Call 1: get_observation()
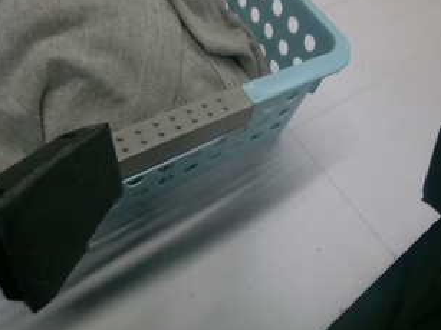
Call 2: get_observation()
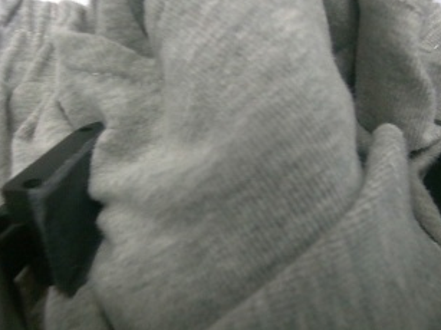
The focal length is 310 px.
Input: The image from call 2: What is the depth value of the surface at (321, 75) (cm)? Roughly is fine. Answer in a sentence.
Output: It's about 5 cm away.
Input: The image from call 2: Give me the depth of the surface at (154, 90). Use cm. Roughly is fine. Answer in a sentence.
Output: The camera is 8 cm from the surface at (154, 90).
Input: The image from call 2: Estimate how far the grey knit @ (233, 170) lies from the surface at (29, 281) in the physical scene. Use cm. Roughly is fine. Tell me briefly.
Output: Looks like 5 cm.
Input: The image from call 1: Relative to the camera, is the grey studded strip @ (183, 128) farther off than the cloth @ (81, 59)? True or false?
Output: False.
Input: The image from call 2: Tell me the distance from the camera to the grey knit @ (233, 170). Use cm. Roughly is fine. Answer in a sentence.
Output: That's 5 cm.
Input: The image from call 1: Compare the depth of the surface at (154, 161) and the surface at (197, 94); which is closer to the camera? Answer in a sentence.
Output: The surface at (154, 161) is nearer the lens.
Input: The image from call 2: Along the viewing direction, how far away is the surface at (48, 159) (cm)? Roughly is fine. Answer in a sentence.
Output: The surface at (48, 159) sits about 7 cm away.
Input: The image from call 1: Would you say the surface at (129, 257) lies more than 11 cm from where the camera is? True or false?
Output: True.
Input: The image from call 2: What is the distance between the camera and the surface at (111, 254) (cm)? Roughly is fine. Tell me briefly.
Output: Roughly 7 cm.
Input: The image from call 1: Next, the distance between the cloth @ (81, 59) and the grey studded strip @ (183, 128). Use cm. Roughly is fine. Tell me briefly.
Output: Close to 8 cm.
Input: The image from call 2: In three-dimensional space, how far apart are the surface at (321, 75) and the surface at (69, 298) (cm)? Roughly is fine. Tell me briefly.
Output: About 7 cm apart.
